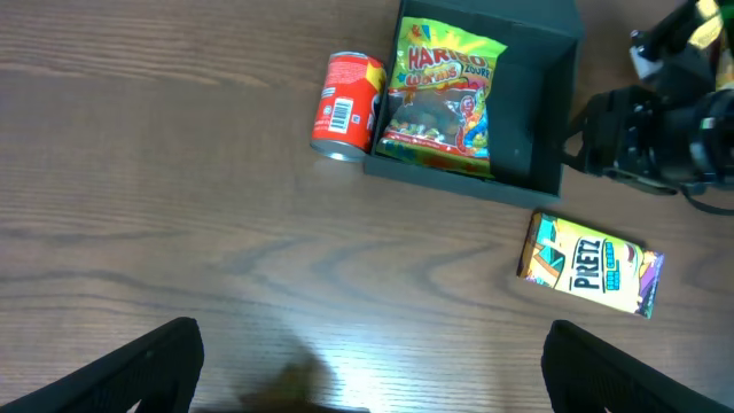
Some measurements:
closer to camera: point [94, 375] or point [451, 395]? Tell me briefly.

Point [94, 375].

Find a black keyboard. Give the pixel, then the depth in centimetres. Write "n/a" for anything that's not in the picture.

n/a

